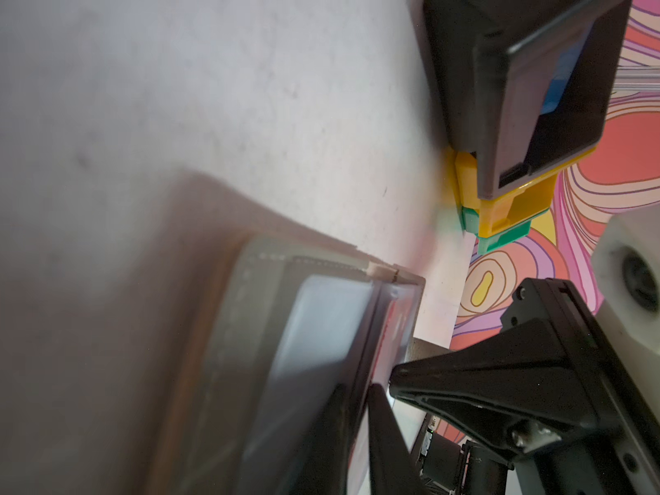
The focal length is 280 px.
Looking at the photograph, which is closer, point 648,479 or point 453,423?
point 648,479

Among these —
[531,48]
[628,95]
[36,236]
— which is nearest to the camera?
[36,236]

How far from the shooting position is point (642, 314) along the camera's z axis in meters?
0.09

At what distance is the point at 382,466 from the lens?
0.06m

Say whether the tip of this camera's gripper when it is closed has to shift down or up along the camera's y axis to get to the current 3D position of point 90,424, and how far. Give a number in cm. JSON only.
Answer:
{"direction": "up", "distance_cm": 2.9}

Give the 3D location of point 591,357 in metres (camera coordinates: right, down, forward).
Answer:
(0.126, 0.049, 0.121)

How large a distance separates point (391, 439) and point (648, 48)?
2.896 ft

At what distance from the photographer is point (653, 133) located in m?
0.55

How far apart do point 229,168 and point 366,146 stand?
0.139 feet

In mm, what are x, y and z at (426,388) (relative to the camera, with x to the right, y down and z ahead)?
(47, 63, 130)

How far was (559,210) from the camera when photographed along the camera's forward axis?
62.7 cm

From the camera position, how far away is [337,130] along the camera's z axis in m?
0.06

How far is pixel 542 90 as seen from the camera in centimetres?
8.8

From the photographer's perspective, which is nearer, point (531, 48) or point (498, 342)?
point (531, 48)

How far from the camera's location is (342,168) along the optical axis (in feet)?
0.22

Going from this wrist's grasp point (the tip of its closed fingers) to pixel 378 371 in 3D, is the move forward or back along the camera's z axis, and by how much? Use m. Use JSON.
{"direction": "forward", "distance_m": 0.024}

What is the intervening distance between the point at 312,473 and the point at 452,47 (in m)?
0.12

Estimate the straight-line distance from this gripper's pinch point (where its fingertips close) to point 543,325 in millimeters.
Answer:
109

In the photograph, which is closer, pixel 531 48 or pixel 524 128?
pixel 531 48

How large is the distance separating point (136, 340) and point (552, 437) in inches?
6.88

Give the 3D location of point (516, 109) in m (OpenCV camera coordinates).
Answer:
(0.066, -0.045, 0.090)

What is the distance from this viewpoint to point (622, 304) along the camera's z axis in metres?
0.10

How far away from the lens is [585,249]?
0.60m

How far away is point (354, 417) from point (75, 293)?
0.09 metres

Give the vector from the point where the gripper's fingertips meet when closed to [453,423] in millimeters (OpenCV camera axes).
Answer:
(57, 38, 48)

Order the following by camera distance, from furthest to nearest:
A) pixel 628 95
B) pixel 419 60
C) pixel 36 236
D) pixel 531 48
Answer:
pixel 628 95 > pixel 419 60 > pixel 531 48 > pixel 36 236

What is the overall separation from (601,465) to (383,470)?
13.1cm
